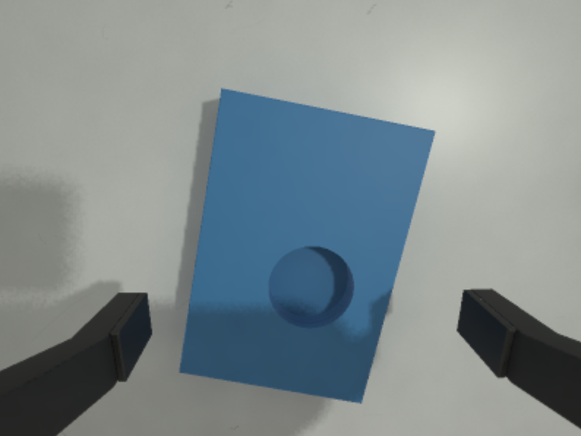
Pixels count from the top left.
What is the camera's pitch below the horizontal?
around 82°
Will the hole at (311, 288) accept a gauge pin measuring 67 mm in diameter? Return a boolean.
false
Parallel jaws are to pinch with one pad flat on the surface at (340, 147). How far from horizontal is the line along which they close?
around 90°
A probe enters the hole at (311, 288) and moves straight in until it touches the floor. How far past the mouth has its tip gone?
around 12 mm
